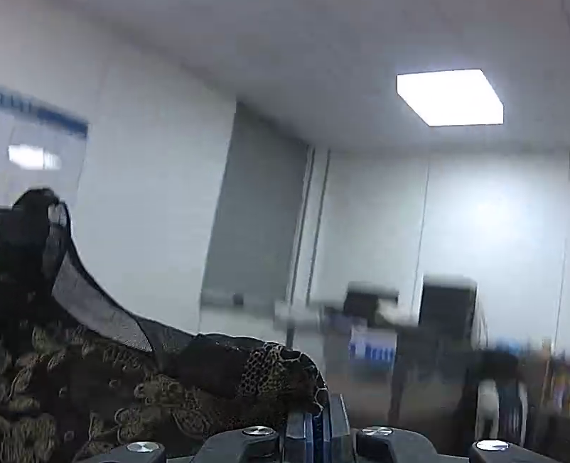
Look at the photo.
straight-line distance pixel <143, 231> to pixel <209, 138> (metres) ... 0.94
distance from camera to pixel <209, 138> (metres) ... 4.04
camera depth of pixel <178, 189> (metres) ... 3.81
